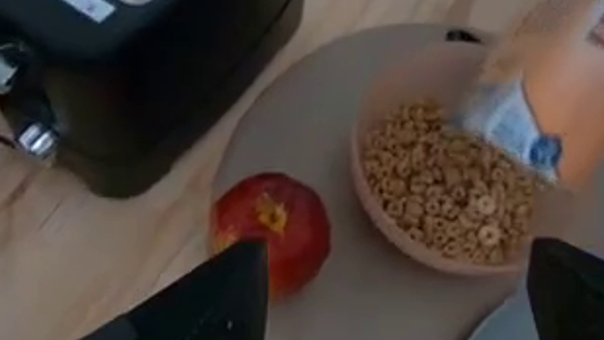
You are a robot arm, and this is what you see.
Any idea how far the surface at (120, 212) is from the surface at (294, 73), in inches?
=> I'd say 6.7 in.
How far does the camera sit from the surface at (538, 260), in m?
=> 0.100 m from the camera.
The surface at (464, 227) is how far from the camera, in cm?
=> Roughly 43.5 cm.
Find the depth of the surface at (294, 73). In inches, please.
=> Roughly 20.0 in from the viewpoint.
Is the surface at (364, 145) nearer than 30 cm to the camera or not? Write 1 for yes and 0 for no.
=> 0
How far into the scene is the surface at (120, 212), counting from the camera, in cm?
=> It's 44.9 cm away.
